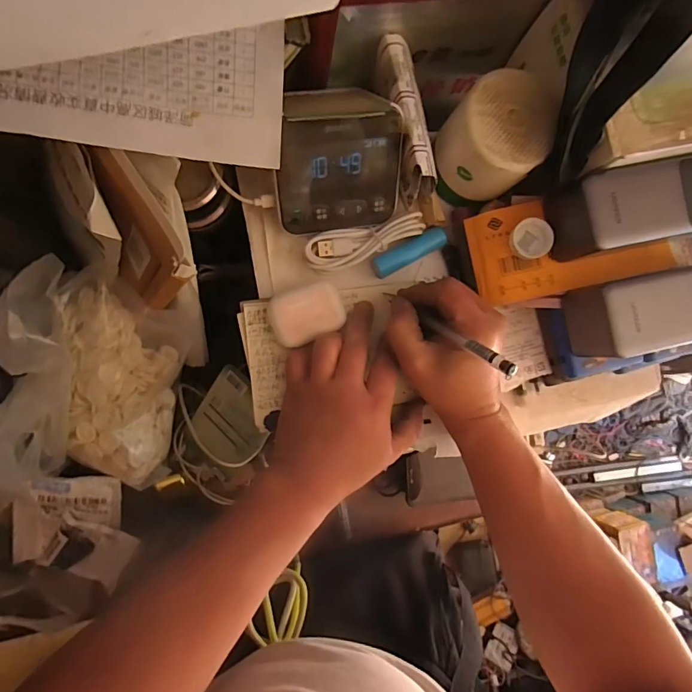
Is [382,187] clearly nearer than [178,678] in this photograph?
No

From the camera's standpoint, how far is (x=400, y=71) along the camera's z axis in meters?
0.310

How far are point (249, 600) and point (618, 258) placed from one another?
0.377 m

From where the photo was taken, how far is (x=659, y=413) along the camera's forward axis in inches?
52.32

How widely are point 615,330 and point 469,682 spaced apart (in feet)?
1.109

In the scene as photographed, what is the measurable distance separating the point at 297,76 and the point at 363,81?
0.062 meters

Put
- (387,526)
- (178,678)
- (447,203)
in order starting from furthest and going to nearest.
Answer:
(387,526) → (447,203) → (178,678)

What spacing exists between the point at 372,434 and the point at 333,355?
65 millimetres

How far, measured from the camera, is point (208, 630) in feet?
0.847

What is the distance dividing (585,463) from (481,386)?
124.4 cm

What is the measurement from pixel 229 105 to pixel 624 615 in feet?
1.363

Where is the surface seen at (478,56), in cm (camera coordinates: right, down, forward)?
(10.9, -23.9, 36.1)

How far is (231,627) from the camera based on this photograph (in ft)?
0.888

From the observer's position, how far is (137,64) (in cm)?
27.1

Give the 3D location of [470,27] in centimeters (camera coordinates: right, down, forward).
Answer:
(9.5, -24.3, 33.4)

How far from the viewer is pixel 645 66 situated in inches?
9.99

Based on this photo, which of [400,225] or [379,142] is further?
[400,225]

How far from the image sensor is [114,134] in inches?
10.67

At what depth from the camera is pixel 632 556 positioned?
1176 mm

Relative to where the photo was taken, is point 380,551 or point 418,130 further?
point 380,551

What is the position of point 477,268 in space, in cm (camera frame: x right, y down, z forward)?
(10.7, -6.3, 35.5)

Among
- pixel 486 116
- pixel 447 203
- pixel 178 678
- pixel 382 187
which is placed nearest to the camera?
pixel 178 678

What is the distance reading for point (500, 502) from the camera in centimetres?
33.0
